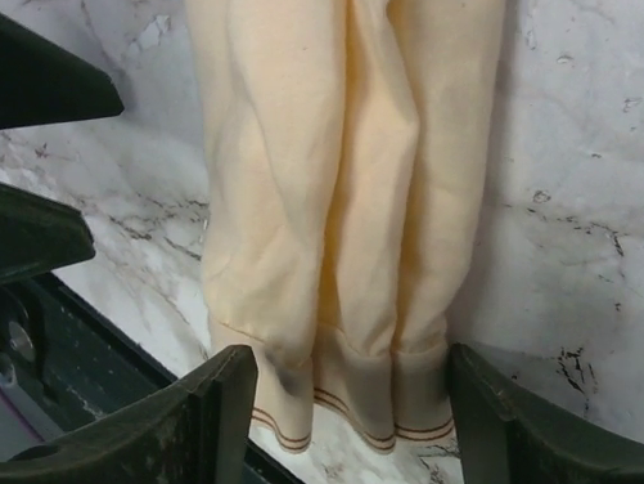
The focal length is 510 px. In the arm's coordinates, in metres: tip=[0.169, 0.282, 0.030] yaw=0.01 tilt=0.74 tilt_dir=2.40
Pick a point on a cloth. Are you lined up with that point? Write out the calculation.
Cloth: at (346, 88)
Where the gripper would land if it went straight down: (351, 356)
Error right in the image ≈ 0.007 m
Error up in the image ≈ 0.074 m
Image right, in the arm's axes = (cos(yaw), sin(yaw)) = (cos(0.01), sin(0.01)) = (1.000, 0.010)
Image up, in the arm's axes = (-sin(yaw), cos(yaw)) = (-0.010, 1.000)
Move = error right · image right + error up · image up = 0.007 · (1.000, 0.010) + 0.074 · (-0.010, 1.000) = (0.006, 0.074) m
Target = tip + move = (0.169, 0.282) + (0.006, 0.074) = (0.175, 0.356) m
Length of the move = √(0.006² + 0.074²) = 0.074 m
Lined up (within 0.02 m)? 0.074 ≥ 0.02, so no
